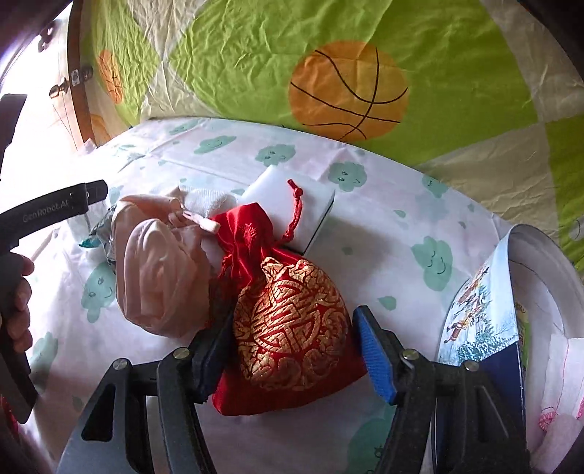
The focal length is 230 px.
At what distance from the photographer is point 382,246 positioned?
6.77 inches

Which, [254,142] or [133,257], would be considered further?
[254,142]

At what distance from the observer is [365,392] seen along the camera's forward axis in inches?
3.97

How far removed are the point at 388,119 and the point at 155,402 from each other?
0.34 m

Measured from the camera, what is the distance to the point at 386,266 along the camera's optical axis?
159 mm

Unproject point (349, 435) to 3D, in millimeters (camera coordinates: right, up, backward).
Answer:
(28, -96, -85)

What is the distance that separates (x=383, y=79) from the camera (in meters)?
0.18

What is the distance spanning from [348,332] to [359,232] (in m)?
0.10

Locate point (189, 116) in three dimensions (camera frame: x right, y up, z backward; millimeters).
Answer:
(-199, 257, -337)

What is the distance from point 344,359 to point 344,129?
0.27 meters

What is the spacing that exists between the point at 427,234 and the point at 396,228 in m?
0.04

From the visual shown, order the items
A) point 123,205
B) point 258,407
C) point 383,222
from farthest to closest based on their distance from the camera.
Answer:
point 383,222 > point 123,205 > point 258,407

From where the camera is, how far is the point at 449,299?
14.3cm

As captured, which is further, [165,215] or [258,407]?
[165,215]

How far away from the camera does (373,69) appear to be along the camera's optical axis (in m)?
0.17

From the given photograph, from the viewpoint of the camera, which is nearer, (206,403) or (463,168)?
(206,403)

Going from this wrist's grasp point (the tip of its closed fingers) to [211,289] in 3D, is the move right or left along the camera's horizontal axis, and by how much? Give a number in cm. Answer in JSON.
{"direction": "left", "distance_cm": 4.6}

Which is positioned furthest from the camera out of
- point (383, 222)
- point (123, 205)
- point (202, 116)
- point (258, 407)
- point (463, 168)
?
point (202, 116)

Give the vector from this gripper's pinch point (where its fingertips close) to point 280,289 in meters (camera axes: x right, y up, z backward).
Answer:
(-0.007, 0.019, 0.029)

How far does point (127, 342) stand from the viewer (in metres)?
0.10

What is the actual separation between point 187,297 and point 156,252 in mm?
27

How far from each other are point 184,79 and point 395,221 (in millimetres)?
384

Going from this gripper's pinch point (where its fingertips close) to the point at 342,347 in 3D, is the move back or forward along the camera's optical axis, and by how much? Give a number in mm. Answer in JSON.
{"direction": "back", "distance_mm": 37}

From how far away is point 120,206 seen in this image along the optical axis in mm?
101

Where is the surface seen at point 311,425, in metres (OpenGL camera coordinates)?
(0.008, -0.089, -0.089)

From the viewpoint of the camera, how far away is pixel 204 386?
0.06 metres

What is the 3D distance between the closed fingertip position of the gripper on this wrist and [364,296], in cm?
4.7
